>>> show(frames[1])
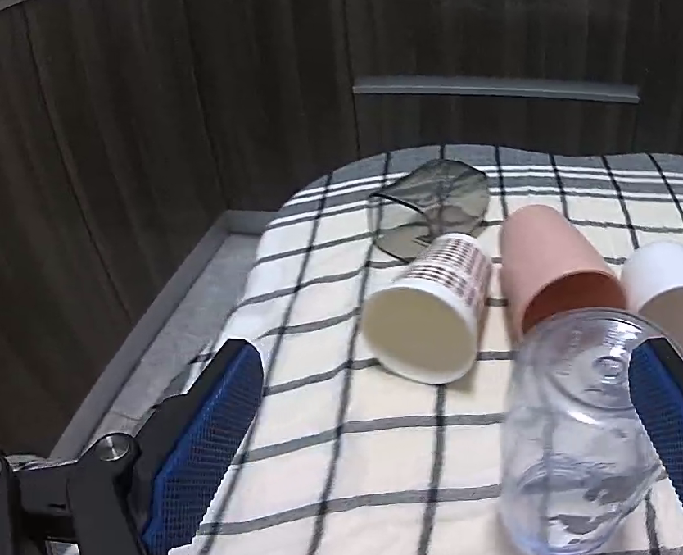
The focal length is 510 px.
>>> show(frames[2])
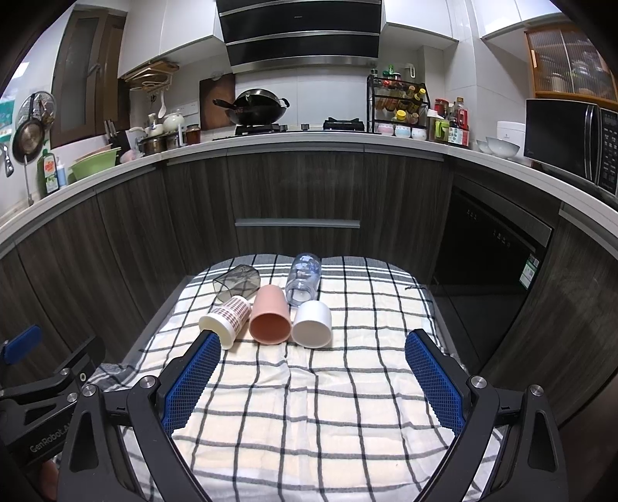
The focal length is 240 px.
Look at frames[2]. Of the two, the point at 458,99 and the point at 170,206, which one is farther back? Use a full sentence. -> Of the point at 458,99 and the point at 170,206, the more remote from the camera is the point at 170,206.
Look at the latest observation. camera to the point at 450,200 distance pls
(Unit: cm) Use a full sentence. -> Seen from the camera, the point at 450,200 lies at a depth of 91.4 centimetres.
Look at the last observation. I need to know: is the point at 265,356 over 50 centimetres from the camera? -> no
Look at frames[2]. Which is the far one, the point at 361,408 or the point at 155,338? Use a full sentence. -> When the point at 361,408 and the point at 155,338 are compared by camera distance, the farther is the point at 155,338.
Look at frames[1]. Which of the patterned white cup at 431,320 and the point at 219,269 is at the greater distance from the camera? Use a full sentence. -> Comparing the point at 219,269 and the patterned white cup at 431,320, the more distant object is the point at 219,269.
